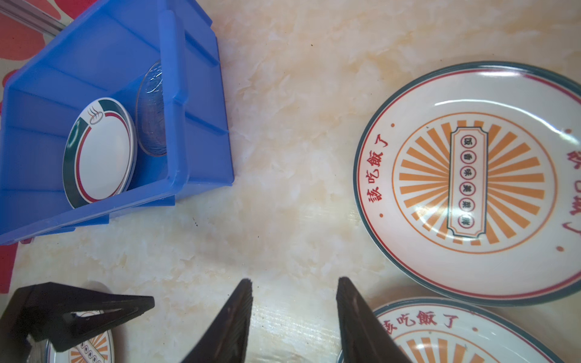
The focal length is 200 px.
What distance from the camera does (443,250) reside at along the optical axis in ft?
0.57

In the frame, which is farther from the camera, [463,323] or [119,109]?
[119,109]

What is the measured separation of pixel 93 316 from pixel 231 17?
36.8 centimetres

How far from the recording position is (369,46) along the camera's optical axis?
8.73 inches

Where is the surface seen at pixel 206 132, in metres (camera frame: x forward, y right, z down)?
(0.230, -0.099, -0.044)

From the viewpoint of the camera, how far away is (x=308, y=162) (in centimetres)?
23.3

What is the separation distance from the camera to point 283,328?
223 mm

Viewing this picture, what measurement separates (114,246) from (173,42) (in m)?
0.33

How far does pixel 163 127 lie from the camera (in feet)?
0.99

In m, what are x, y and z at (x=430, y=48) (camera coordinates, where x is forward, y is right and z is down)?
(0.200, 0.135, -0.115)

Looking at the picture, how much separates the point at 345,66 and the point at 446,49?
0.312ft

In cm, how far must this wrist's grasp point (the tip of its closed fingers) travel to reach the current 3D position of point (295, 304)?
15.1

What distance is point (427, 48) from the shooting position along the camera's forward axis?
20.1 cm

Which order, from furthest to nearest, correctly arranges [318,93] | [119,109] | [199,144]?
1. [119,109]
2. [318,93]
3. [199,144]

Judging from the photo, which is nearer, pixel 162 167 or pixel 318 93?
pixel 318 93

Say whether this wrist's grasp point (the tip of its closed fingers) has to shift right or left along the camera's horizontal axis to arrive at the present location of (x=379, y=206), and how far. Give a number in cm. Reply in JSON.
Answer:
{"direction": "right", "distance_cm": 8.2}

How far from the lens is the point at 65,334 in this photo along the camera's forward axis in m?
0.17

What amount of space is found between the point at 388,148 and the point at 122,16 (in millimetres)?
357

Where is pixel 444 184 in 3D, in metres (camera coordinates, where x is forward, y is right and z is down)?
(0.180, 0.133, 0.009)

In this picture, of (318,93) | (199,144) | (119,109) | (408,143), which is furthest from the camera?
(119,109)

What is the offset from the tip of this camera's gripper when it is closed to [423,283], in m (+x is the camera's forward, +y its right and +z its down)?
(0.072, 0.107, 0.034)

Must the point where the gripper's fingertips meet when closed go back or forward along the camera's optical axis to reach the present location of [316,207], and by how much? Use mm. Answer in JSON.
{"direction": "forward", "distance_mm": 130}

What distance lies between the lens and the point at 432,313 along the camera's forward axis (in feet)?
0.55

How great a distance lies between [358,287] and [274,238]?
10.1 cm

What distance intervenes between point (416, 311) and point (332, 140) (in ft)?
0.54

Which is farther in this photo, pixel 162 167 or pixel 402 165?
pixel 162 167

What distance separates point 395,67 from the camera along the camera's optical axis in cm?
21.0
